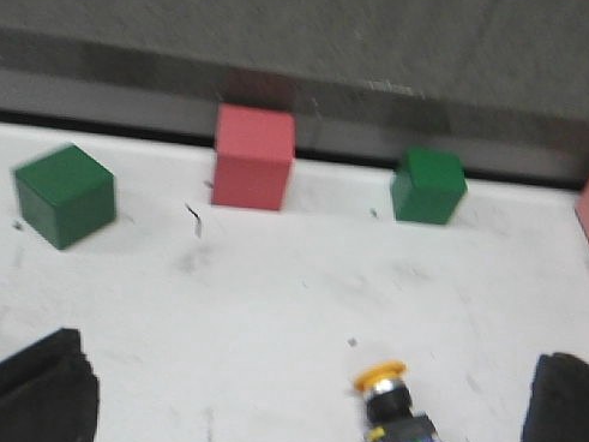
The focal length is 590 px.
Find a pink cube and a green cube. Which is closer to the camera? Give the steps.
Pink cube: at (254, 137), depth ≈ 45.7 cm
Green cube: at (65, 190), depth ≈ 39.6 cm
Depths: 39.6 < 45.7
Closer: green cube
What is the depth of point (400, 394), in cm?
37.7
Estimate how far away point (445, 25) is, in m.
0.577
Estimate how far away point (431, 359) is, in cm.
43.2
